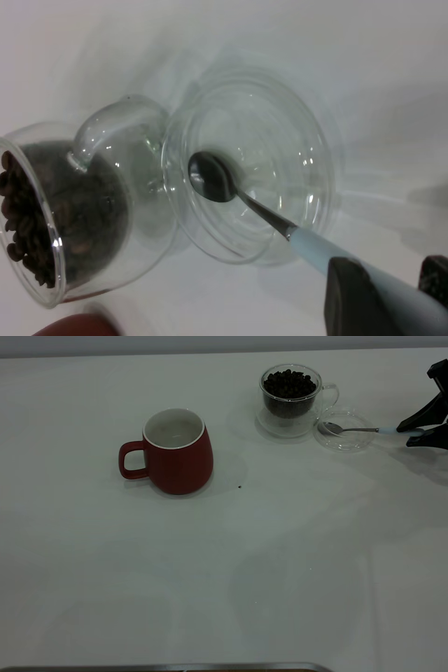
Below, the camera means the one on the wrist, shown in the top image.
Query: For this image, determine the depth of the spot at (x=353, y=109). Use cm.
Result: 15.5
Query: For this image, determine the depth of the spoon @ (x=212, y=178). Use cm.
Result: 20.0
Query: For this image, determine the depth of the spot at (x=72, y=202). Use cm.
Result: 18.0
